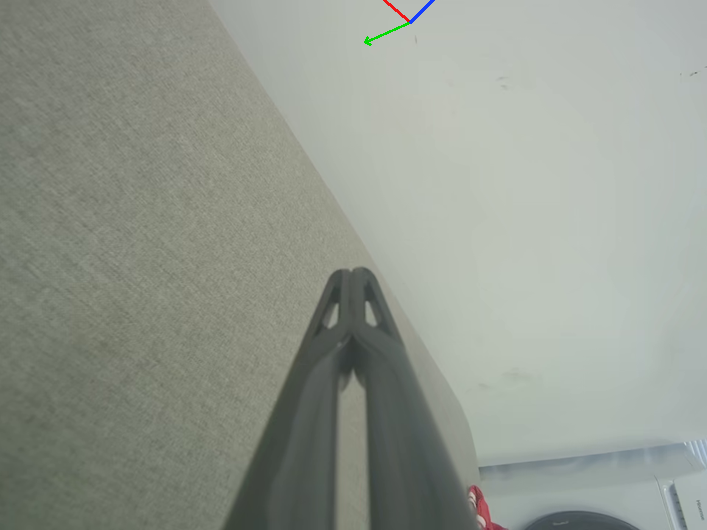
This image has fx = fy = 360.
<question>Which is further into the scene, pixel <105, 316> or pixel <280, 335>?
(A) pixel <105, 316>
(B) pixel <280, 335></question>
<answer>B</answer>
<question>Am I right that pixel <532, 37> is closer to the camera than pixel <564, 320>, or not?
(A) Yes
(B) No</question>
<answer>A</answer>
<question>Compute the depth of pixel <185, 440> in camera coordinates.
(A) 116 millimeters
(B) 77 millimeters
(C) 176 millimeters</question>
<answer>C</answer>
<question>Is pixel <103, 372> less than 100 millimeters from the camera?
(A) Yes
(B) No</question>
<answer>B</answer>
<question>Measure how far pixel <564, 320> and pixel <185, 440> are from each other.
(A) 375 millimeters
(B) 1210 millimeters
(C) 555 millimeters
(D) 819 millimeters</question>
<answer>D</answer>
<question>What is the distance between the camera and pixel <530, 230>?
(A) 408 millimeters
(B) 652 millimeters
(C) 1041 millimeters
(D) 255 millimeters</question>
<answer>B</answer>
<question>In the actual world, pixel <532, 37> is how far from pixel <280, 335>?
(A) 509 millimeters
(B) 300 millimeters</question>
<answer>A</answer>
